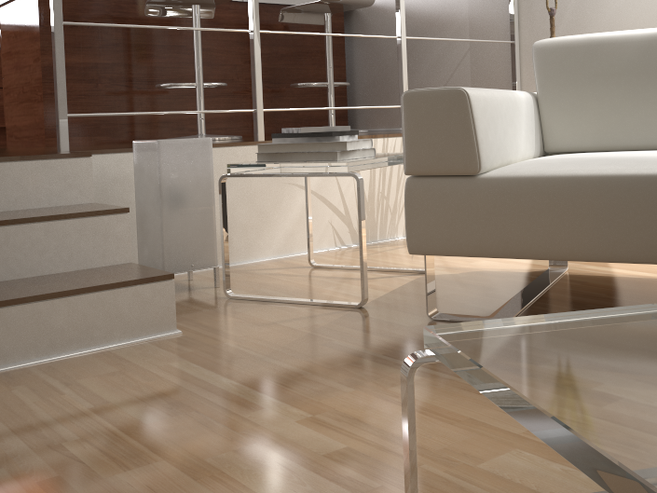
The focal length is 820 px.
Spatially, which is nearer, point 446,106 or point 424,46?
point 446,106

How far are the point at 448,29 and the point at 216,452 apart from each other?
134 inches

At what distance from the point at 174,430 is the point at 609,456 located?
933mm

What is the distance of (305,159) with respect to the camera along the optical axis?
235 cm

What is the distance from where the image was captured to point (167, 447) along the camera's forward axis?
4.43 feet

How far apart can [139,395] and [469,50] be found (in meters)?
3.09

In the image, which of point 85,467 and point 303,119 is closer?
point 85,467

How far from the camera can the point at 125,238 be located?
223cm

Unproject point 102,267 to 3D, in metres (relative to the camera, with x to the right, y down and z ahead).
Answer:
(-0.60, 0.05, 2.18)

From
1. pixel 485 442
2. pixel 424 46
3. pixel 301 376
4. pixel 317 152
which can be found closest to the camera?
pixel 485 442

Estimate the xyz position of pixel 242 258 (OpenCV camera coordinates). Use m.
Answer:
(-0.32, 0.04, 3.05)

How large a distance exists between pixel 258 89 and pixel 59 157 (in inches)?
36.6

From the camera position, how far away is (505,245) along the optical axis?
1831mm

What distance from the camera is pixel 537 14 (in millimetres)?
3812

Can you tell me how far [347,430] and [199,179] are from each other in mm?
1337

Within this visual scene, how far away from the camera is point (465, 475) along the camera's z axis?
1.20m

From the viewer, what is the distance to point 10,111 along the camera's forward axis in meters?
4.20

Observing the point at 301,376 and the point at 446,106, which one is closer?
the point at 301,376

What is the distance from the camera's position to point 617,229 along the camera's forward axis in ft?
5.62

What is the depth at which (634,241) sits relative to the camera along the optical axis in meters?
1.70

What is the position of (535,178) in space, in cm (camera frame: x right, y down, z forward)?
(45, -15, 178)

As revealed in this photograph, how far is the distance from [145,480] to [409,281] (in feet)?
4.83

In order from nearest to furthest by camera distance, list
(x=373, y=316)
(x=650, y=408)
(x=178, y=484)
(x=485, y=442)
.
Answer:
(x=650, y=408) < (x=178, y=484) < (x=485, y=442) < (x=373, y=316)
